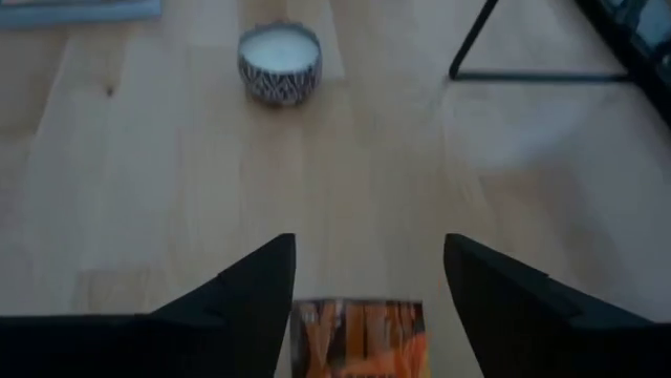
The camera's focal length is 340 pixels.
Seen from the camera, the packet at (361, 335) lies at a depth of 17 cm.
Relative to the camera, pixel (568, 82) sits at a depth of 33 cm.
By my estimate, pixel (211, 307) is 6 cm from the camera.
Between pixel (211, 307) and the packet at (361, 335), the distance is 13 cm.
Pixel (48, 137) has a depth from the camera of 22 cm.
